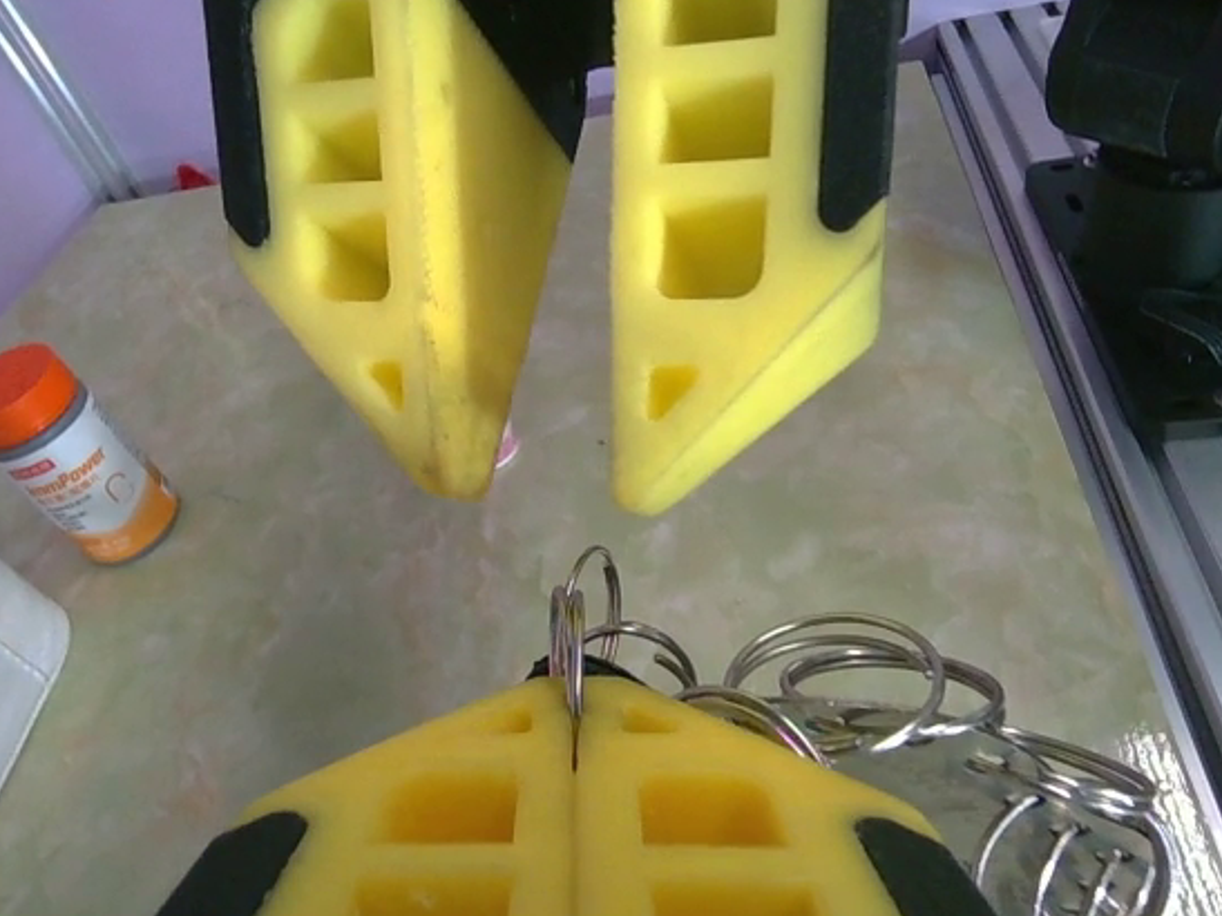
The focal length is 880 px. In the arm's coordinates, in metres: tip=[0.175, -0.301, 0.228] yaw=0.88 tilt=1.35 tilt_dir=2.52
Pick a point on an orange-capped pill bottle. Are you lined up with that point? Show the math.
Orange-capped pill bottle: at (65, 454)
Where the gripper would land if lowered vertically: below the image
Gap right in the image ≈ -0.279 m
Gap up in the image ≈ 0.220 m
Image right, in the arm's axes = (cos(yaw), sin(yaw)) = (cos(0.88), sin(0.88)) = (0.637, 0.771)
Image up, in the arm's axes = (-sin(yaw), cos(yaw)) = (-0.771, 0.637)
Move = gap right · image right + gap up · image up = -0.279 · (0.637, 0.771) + 0.220 · (-0.771, 0.637) = (-0.347, -0.075) m
New position = tip + move = (0.175, -0.301) + (-0.347, -0.075) = (-0.172, -0.376) m
Distance to move = √((-0.347)² + (-0.075)²) = 0.355 m
Lined up (within 0.02 m)? 0.355 ≥ 0.02, so no
